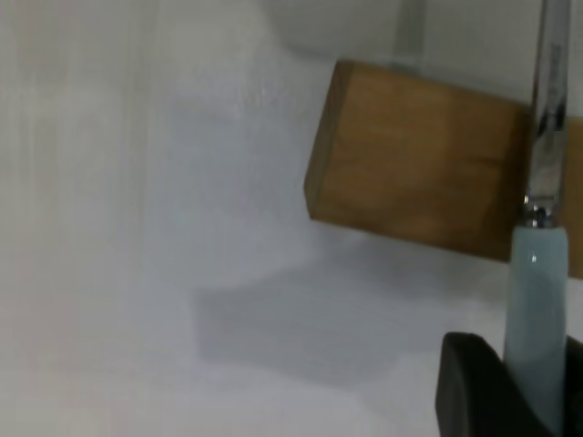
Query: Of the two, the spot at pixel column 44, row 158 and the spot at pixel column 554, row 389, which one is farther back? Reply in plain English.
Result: It's the spot at pixel column 44, row 158.
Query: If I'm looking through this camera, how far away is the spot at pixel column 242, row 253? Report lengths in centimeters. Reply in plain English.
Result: I'd estimate 14.6 cm.
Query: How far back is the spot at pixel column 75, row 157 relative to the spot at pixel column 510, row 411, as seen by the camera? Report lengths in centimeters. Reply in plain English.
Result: 4.6 cm behind.
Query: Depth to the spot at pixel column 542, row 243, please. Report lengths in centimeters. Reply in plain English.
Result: Maybe 10.1 cm.
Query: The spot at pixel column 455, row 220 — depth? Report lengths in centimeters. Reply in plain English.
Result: That's 11.6 cm.
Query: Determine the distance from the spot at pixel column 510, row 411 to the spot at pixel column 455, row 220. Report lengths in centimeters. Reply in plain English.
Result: I'd say 4.0 cm.
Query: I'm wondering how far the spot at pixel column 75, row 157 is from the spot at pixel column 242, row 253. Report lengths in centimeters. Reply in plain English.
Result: 4.8 cm or so.
